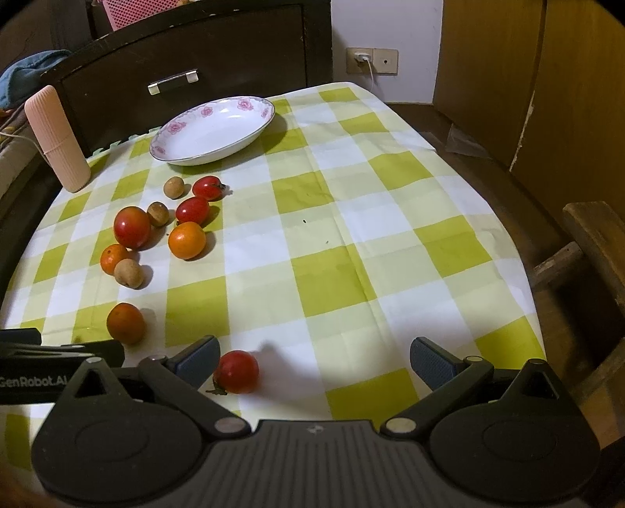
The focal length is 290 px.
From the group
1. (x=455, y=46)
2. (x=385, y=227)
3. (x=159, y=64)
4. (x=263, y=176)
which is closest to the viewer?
(x=385, y=227)

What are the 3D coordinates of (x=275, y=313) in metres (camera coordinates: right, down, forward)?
(-0.029, 0.031, 0.212)

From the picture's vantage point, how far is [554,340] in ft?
1.41

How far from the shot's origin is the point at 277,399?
0.570ft

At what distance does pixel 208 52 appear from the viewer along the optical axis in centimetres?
35.2

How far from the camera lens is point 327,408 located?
0.17 metres

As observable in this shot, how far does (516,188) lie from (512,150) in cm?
9.7

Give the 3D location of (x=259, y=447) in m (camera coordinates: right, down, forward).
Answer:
(-0.011, 0.034, 0.049)

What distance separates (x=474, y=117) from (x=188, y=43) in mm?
752

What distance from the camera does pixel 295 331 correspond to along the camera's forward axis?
20.3 cm

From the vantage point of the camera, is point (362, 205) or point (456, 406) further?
point (362, 205)

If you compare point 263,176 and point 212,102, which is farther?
point 212,102

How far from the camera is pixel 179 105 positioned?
1.361 feet

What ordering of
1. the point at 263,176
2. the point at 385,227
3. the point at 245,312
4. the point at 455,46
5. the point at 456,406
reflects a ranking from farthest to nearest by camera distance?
the point at 455,46 > the point at 263,176 > the point at 385,227 > the point at 245,312 > the point at 456,406

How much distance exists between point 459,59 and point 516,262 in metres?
0.79

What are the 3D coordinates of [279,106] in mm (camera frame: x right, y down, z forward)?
(-58, -266, 415)

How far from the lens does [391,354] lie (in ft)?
0.61

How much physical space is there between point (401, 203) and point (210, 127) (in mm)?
314

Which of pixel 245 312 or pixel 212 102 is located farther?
pixel 212 102

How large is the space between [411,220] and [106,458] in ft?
0.88

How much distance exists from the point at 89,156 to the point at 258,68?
38.0cm

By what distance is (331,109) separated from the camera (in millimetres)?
394

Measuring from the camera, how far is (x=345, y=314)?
8.21 inches
